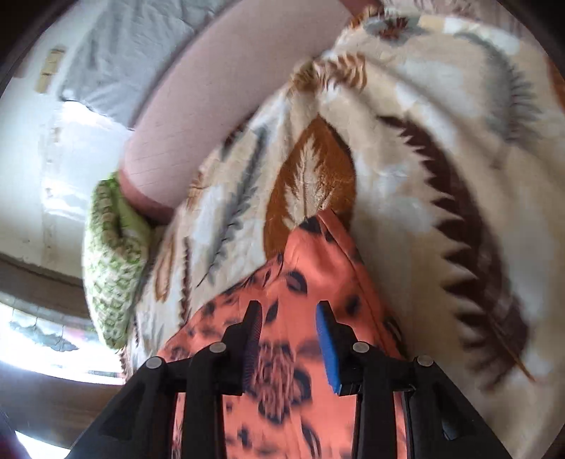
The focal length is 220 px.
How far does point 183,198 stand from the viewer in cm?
47.1

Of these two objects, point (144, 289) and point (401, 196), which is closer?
point (401, 196)

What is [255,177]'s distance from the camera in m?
0.259

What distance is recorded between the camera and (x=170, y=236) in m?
0.441

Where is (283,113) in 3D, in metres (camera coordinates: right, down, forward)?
(-0.004, -0.177, 0.246)

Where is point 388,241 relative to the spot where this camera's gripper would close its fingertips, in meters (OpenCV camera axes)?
(0.071, -0.041, 0.010)

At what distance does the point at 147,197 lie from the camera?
1.485 feet

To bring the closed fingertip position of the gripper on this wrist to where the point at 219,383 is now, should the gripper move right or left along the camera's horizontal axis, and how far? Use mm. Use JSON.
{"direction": "left", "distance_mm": 25}

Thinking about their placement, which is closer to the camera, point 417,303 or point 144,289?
point 417,303

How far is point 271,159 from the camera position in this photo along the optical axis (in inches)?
9.58

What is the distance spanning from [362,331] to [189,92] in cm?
47.2

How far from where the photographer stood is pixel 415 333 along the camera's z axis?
110 mm

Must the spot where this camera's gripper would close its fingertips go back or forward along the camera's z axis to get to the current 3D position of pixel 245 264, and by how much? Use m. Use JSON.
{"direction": "forward", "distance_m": 0.105}

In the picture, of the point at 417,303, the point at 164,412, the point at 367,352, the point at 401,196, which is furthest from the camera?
the point at 401,196

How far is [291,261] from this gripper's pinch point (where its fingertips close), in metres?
0.044

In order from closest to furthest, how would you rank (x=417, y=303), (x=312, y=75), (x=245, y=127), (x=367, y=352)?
(x=367, y=352)
(x=417, y=303)
(x=312, y=75)
(x=245, y=127)

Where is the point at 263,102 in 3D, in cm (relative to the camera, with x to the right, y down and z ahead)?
(-4.3, -27.7, 34.5)

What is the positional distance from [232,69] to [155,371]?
1.468ft

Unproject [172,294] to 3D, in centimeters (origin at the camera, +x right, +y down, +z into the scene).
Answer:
(-21.2, 8.7, 36.0)

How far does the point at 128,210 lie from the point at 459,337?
685mm

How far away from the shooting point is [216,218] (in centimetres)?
30.4

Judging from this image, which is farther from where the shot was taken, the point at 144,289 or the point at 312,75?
the point at 144,289

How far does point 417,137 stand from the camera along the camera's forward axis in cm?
13.2

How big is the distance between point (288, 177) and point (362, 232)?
0.104 metres

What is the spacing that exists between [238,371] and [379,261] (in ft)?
0.379

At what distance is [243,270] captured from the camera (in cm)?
23.4

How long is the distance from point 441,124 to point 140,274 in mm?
629
